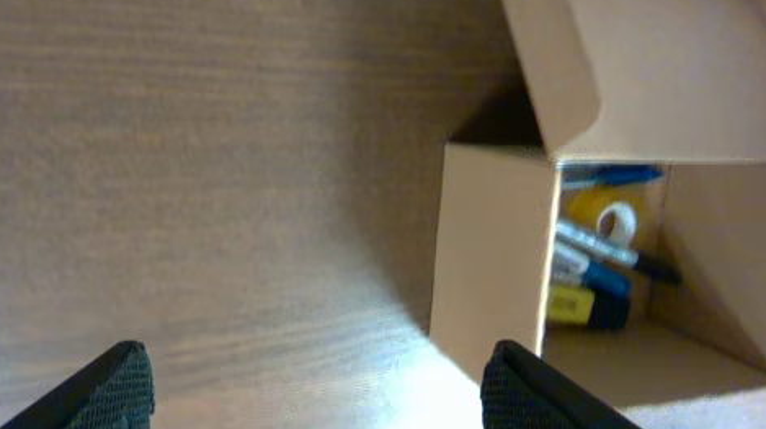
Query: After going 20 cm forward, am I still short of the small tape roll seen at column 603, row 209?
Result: Yes.
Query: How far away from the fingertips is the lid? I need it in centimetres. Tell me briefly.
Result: The fingertips are 30.6 cm from the lid.
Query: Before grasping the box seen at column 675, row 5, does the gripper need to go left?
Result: No.
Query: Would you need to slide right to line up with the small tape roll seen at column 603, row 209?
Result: Yes.
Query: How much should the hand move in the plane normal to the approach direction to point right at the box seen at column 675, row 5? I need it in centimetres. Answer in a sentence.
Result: It's 20.8 cm right and 2.7 cm up in the gripper's frame.
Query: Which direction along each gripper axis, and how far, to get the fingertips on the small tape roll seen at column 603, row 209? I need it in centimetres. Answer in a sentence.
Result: Move the gripper 19.7 cm right, 11.2 cm down and 25.7 cm forward.
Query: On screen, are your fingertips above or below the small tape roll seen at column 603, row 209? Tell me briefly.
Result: In the frame, the fingertips are below the small tape roll seen at column 603, row 209.
